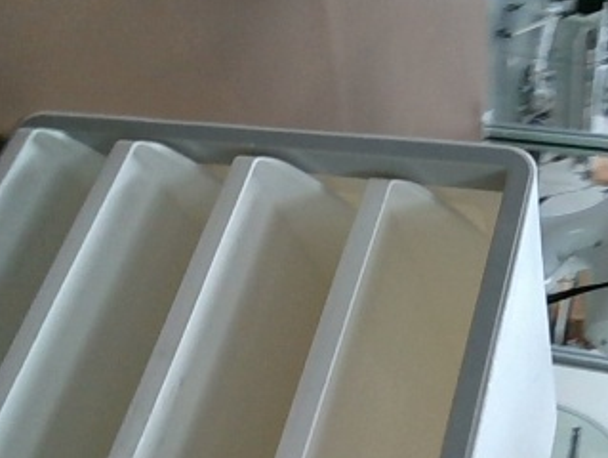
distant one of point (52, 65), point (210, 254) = Point (52, 65).
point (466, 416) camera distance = 27 cm.
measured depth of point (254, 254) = 35 cm.
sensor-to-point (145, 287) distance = 38 cm.
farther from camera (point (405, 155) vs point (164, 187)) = Point (164, 187).
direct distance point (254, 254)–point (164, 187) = 7 cm.
